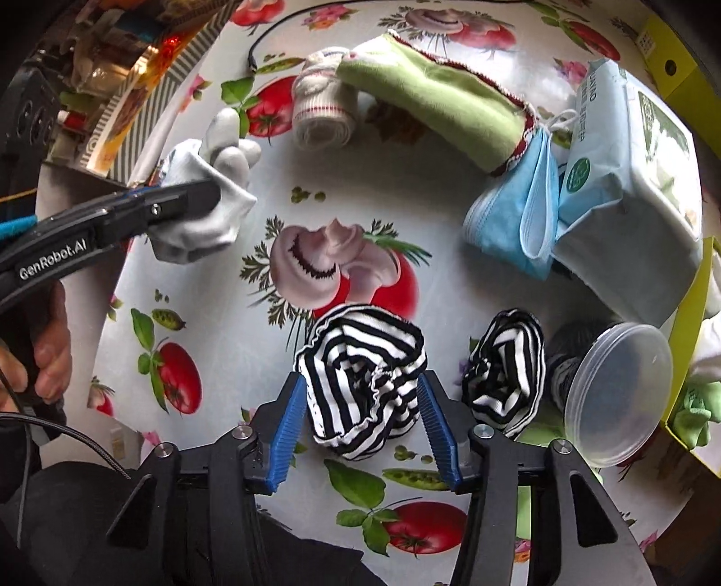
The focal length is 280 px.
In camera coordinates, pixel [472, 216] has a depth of one hundred thirty-four millimetres.
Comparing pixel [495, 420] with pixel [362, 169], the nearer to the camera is pixel [495, 420].
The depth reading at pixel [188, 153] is one hundred eight millimetres.
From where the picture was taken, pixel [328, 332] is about one hundred fifty-five millimetres away.
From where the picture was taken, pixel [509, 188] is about one hundred twenty millimetres away.
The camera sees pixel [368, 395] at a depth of one hundred thirty-seven millimetres.
